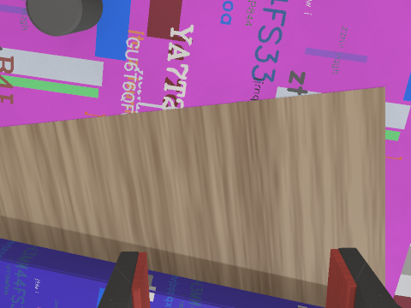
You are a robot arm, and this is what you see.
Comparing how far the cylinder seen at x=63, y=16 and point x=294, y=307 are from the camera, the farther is point x=294, y=307.
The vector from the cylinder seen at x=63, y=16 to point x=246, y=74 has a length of 9.7 centimeters.
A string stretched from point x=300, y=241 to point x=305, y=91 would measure 8.9 centimeters.
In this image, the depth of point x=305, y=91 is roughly 25.5 centimeters.
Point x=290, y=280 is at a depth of 29.0 centimeters.
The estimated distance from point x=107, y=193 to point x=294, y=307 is 13.0 centimeters.
